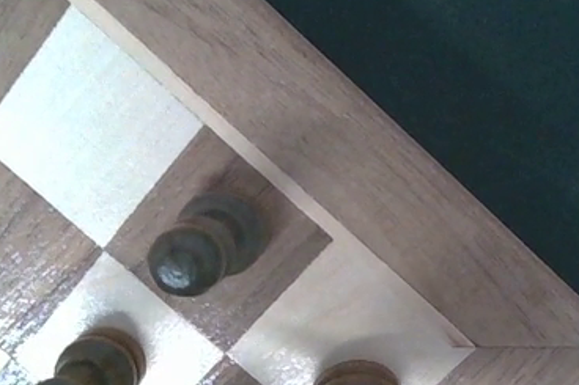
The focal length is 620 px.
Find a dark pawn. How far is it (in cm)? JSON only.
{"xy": [219, 236], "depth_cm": 8.9}
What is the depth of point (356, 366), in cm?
11.4
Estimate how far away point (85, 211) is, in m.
0.11
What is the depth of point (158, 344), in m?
0.12
